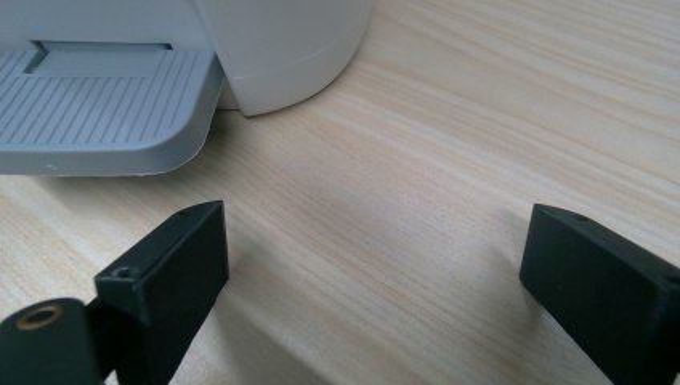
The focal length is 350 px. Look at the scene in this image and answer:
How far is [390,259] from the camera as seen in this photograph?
10.3 centimetres

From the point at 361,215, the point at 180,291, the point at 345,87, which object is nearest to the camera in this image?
the point at 180,291

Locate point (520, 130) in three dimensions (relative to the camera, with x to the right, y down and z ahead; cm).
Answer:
(6.5, -2.2, 12.6)

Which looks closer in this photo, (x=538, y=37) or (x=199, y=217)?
(x=199, y=217)

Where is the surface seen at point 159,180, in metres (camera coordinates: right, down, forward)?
(-0.060, -0.004, 0.115)

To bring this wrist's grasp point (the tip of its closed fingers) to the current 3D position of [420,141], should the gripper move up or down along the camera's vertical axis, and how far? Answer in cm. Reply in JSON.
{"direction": "up", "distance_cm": 2.4}

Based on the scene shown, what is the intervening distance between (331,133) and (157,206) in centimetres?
6.2

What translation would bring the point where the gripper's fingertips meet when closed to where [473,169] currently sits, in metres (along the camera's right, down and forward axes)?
(0.037, -0.014, 0.005)

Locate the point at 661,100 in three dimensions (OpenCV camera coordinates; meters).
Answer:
(0.123, -0.035, 0.132)

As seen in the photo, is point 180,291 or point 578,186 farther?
point 578,186

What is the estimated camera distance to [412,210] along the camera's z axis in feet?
0.362

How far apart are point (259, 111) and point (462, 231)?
0.080 metres

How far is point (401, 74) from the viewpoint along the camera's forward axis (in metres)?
0.139

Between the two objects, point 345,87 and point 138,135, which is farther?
point 345,87

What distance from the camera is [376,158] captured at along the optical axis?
120 mm

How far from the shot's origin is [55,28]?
0.097m

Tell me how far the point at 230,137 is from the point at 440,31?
3.97 inches

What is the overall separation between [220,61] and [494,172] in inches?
3.72

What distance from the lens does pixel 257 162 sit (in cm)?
11.9

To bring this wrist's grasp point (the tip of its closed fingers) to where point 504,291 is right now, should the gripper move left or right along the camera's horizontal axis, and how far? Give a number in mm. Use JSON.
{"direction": "right", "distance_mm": 38}

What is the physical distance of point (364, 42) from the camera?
14.8 cm

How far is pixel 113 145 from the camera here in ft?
0.279

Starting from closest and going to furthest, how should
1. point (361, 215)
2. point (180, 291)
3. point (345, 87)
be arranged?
point (180, 291)
point (361, 215)
point (345, 87)

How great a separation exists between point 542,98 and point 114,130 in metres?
0.144

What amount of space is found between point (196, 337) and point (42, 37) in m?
0.096

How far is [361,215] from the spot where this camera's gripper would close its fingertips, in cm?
0.4

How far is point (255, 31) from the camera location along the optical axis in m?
0.097
